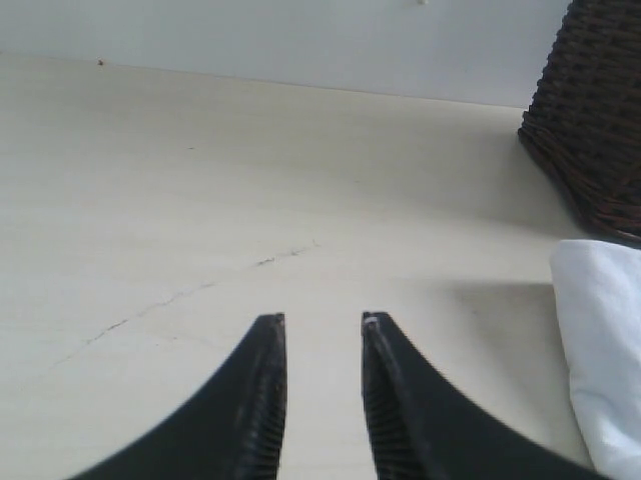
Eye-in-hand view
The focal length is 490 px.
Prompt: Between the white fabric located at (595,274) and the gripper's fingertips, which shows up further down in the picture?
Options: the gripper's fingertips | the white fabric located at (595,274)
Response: the gripper's fingertips

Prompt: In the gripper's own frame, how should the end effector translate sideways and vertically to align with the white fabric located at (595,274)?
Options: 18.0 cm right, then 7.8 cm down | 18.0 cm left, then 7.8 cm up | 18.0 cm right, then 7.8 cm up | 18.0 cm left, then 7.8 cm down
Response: 18.0 cm right, then 7.8 cm down

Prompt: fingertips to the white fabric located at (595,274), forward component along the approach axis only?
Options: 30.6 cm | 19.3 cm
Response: 19.3 cm

